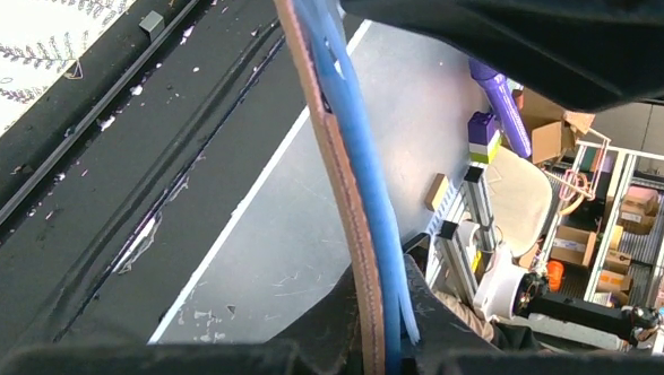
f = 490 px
From this vantage point, how far off is point (393, 252)?

7.3 cm

How far away does point (648, 267) sit from the point where this was shot?

341.9 cm

Depth to point (92, 118), please.

28.8 cm

So which is further, point (358, 58) or point (123, 259)?

point (358, 58)

How big is the depth gap between point (555, 145) and point (490, 137)?

237.3 cm

